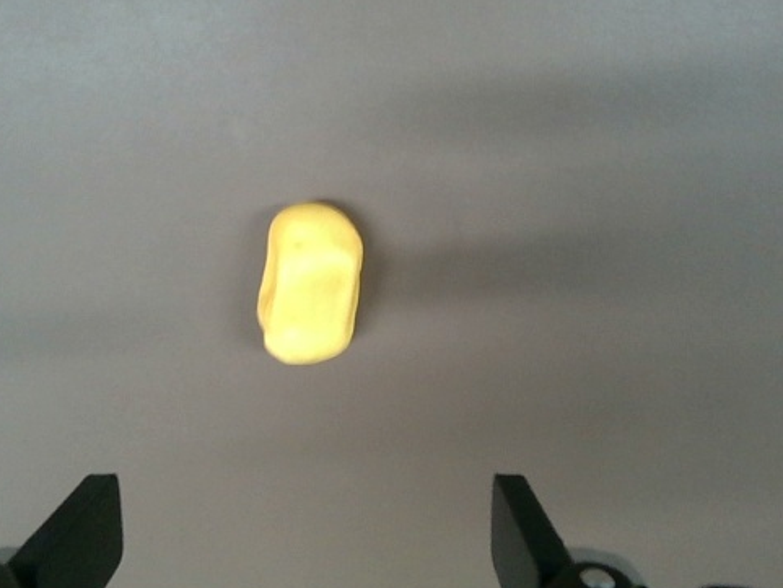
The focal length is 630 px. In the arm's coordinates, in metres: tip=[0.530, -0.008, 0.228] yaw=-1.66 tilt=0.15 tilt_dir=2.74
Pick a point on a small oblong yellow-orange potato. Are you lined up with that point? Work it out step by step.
Small oblong yellow-orange potato: pixel (314, 246)
Where the gripper would land: (344, 307)
Error right in the image ≈ -0.016 m
Error up in the image ≈ 0.035 m
Image right, in the arm's axes = (cos(yaw), sin(yaw)) = (cos(-1.66), sin(-1.66)) = (-0.089, -0.996)
Image up, in the arm's axes = (-sin(yaw), cos(yaw)) = (0.996, -0.089)
Move = error right × image right + error up × image up = -0.016 × (-0.089, -0.996) + 0.035 × (0.996, -0.089) = (0.036, 0.013) m
Goal = tip + move = (0.530, -0.008) + (0.036, 0.013) = (0.566, 0.005) m
Distance to move = √(0.036² + 0.013²) = 0.038 m
Lined up (within 0.02 m)? 0.038 ≥ 0.02, so no
